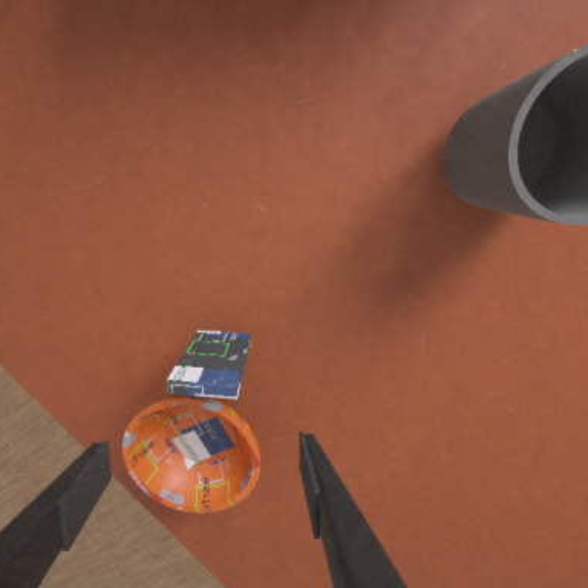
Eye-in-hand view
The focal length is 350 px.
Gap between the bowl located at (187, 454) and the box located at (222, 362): 2.2 centimeters
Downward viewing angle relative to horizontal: 72°
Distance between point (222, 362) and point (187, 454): 9.7 centimeters
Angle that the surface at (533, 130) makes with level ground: 0°
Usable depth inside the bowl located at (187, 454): 2.2 centimeters
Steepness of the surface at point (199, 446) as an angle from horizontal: 0°
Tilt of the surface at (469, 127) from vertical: 3°
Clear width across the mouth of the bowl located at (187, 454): 7.4 centimeters
